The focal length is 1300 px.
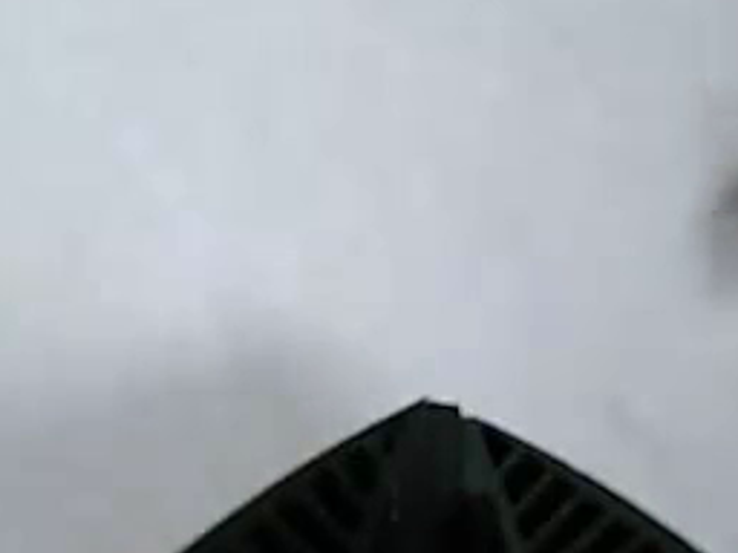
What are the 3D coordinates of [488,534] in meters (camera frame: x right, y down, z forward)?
(0.010, 0.023, 0.113)

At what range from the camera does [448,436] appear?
4.90 inches

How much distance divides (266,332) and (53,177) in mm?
33

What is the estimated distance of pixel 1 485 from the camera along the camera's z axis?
0.515ft

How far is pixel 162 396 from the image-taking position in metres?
0.156

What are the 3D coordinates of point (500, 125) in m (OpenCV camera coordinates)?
(0.016, -0.018, 0.157)

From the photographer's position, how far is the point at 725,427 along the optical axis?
145 mm

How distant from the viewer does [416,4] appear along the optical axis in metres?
0.162

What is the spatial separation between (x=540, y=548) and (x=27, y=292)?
79mm

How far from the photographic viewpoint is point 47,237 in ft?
0.533

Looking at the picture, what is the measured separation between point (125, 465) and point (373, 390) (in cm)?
3.0

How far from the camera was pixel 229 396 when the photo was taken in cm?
15.5

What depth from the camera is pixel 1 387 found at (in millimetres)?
159

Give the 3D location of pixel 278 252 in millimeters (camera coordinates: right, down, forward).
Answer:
(-11, -3, 158)

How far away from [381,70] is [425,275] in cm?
2.6

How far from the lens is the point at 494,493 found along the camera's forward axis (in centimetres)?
11.5

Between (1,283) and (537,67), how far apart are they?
6.9 cm
